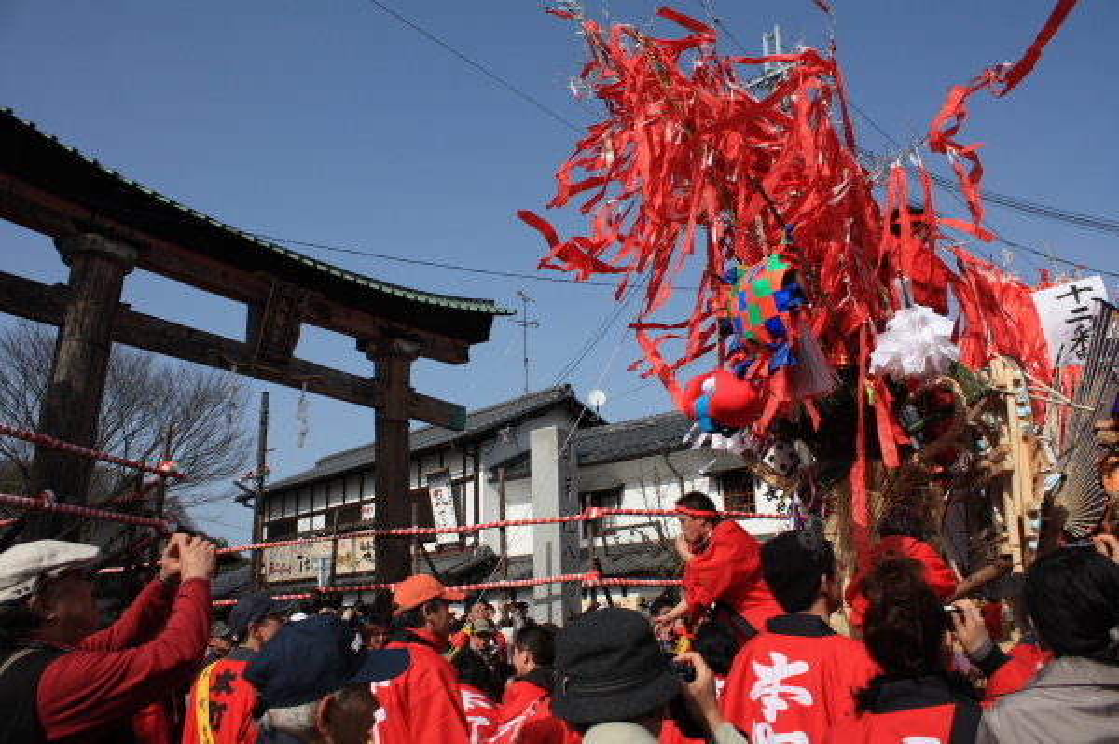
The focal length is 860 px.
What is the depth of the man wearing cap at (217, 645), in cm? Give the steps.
Opposite edges: (216, 620), (207, 665)
Actual size ≈ 28.8 cm
Size in the image = √((216 − 207)² + (665 − 620)²) = 46 px
Distance from the camera = focal length × actual size ÷ size in the image = 860 × 28.8 ÷ 46 = 538.4 cm
